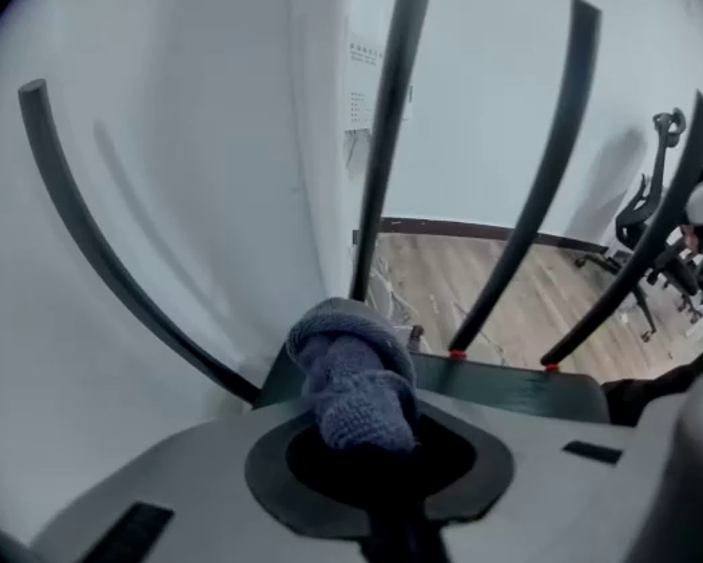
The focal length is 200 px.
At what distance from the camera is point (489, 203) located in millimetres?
863

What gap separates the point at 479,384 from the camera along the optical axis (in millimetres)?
104

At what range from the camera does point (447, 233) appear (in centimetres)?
98.2

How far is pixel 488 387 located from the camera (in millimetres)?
102

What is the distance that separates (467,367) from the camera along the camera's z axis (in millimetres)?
114

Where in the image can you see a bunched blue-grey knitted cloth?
(352, 376)

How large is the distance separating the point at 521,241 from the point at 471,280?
2.727 feet

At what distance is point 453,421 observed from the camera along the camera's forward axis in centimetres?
6.1

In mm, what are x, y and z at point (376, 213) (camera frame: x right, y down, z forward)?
(10, -29, 84)

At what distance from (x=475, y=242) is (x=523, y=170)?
17.95 inches

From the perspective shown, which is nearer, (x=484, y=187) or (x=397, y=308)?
(x=397, y=308)

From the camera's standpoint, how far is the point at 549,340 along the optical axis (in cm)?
55.5

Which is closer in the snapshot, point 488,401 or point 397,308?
point 488,401

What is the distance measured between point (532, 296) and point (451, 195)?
61.4cm

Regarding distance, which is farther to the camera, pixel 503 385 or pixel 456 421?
pixel 503 385

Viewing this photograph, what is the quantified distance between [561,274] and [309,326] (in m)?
1.402

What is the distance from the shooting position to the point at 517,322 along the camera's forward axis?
621mm

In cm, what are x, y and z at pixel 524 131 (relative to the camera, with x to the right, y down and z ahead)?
(75.8, -70.0, 59.8)
